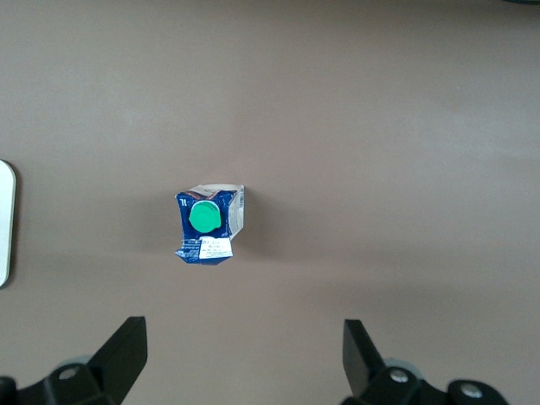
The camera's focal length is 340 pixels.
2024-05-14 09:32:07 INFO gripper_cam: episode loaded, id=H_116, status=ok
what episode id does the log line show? the episode id in the log is H_116.
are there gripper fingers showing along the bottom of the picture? yes, two black ones poke in at the bottom corners.
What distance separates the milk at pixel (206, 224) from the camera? About 13.7 in.
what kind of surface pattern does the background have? plain and smooth, greyish beige
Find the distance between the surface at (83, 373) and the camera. About 4.2 in.
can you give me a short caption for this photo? small carton with a green cap between gripper fingers
